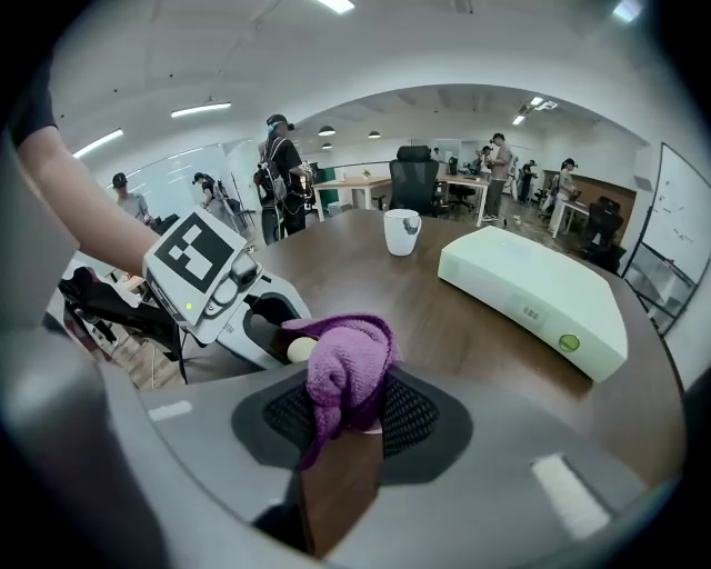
* **the spot at (254, 237) range from camera:** 3.168 m
* **the soft purple fleecy cloth seen at (346, 361) z distance from camera:** 0.079 m
* **estimated depth of the spot at (289, 417):** 0.062 m
* **measured depth of the spot at (227, 287):** 0.136 m
* **estimated depth of the spot at (277, 379):** 0.068 m
